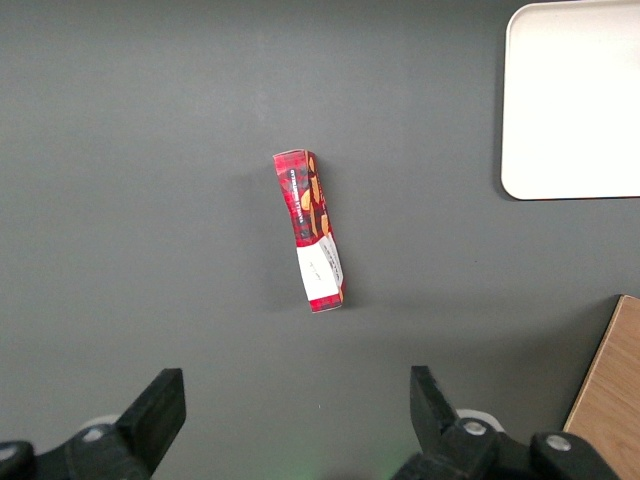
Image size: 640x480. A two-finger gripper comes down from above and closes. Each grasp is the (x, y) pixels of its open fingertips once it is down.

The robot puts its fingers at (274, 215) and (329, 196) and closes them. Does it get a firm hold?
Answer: Yes

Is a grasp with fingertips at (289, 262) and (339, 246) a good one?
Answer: Yes

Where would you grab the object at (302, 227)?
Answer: [[290, 252], [336, 244]]

